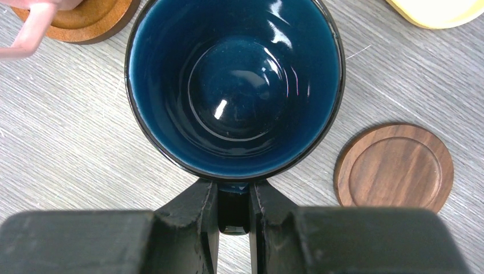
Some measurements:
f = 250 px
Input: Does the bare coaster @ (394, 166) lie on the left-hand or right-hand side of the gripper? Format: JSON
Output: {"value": "right"}
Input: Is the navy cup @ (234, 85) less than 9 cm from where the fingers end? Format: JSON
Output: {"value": true}
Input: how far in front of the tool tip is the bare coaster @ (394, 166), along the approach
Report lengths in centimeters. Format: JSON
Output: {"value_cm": 2.5}
